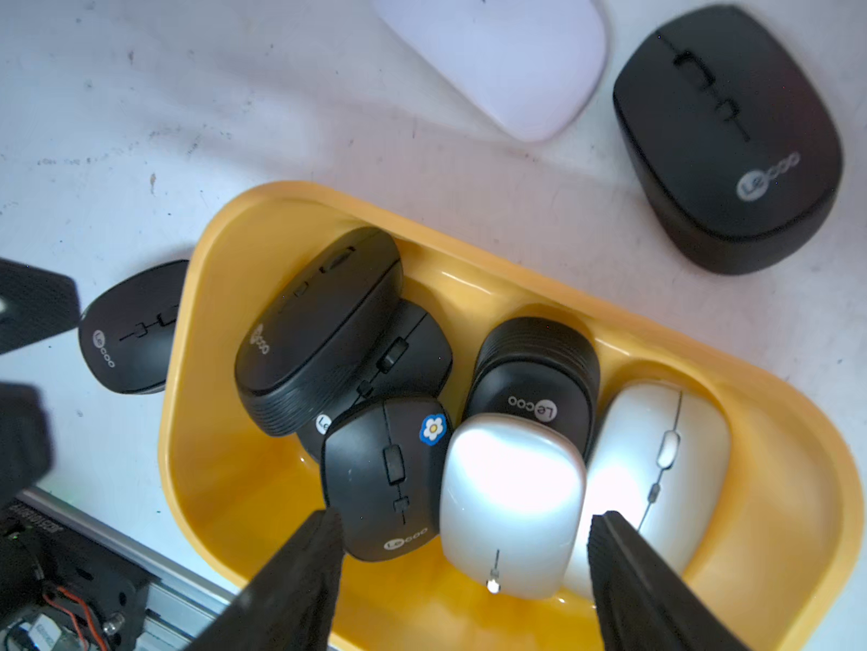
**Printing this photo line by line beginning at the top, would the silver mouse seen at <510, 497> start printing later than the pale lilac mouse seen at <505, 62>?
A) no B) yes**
B)

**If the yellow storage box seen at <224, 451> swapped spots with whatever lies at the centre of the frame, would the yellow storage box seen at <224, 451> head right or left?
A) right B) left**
A)

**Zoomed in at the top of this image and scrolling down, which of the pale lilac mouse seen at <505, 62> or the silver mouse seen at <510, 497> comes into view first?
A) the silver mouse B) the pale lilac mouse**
B)

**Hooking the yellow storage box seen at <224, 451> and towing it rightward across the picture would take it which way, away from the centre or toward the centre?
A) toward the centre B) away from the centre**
A)

